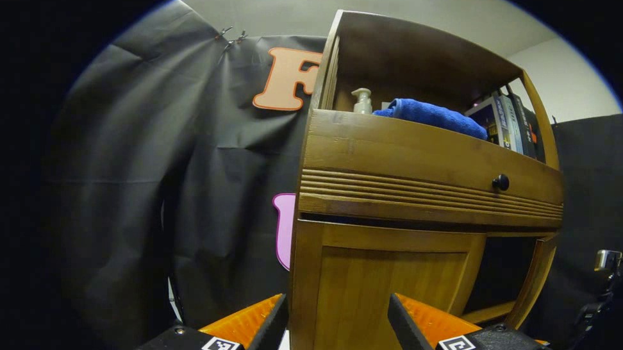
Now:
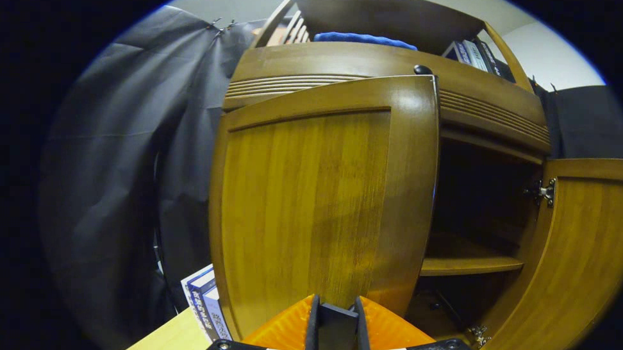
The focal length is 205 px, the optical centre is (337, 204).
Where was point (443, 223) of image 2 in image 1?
hidden
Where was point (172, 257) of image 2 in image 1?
[192, 311]
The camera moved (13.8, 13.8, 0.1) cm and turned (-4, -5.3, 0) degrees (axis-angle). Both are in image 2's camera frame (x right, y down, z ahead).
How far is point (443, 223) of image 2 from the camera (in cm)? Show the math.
Same point in image 1: hidden, so can't triangulate
Depth by eye ≈ 52.5 cm
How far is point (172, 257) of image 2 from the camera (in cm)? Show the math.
Same point in image 1: (192, 311)
Lens distortion: too large to triangulate
Depth by eye ≈ 47.8 cm
